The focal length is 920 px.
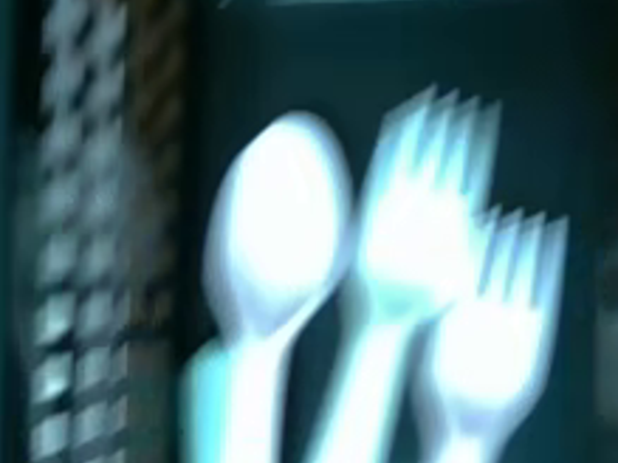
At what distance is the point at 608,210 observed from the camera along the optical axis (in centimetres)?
22.6

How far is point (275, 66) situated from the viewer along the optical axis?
0.810 ft

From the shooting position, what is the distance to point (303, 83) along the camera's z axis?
9.64 inches

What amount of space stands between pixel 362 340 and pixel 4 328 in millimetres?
94

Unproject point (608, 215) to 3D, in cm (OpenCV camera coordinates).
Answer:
(7.4, -0.4, 22.6)

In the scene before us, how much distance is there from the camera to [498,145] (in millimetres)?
230

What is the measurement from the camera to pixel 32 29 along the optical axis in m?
0.178

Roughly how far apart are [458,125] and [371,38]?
0.033 metres

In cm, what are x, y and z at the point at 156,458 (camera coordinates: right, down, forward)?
(-3.9, 5.9, 23.5)

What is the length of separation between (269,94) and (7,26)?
0.088 meters

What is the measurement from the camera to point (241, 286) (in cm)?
24.1

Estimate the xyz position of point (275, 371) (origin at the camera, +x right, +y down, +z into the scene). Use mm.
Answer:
(-9, 37, 239)

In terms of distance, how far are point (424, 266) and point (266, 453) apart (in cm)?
6.5

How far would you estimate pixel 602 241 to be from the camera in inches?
8.88

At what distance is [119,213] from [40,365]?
0.146ft

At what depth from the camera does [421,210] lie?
0.749 ft

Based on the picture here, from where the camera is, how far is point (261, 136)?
243 millimetres
